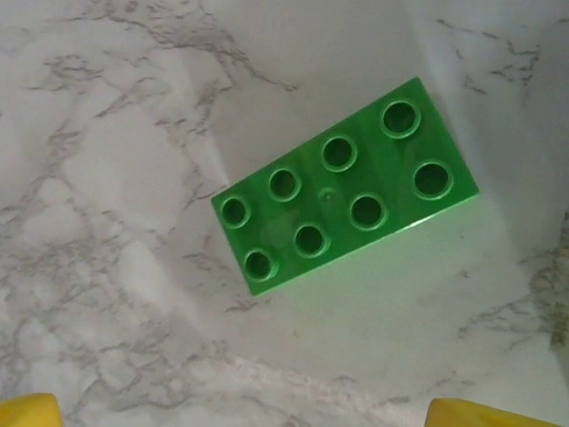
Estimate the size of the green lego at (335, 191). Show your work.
Physical span ≈ 6.2 cm
Opposite edges: (230, 244), (450, 134)
Apparent span = √((450 − 230)² + (244 − 134)²) = 246 px
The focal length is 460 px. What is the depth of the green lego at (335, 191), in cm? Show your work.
Distance = focal length × physical span ÷ apparent span = 460 × 6.2 ÷ 246 = 11.6 cm
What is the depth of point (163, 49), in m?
0.159
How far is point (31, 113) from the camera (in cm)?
19.0
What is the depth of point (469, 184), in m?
0.103
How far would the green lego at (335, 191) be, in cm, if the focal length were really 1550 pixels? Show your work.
Distance = focal length × physical span ÷ apparent span = 1550 × 6.2 ÷ 246 = 39.1 cm
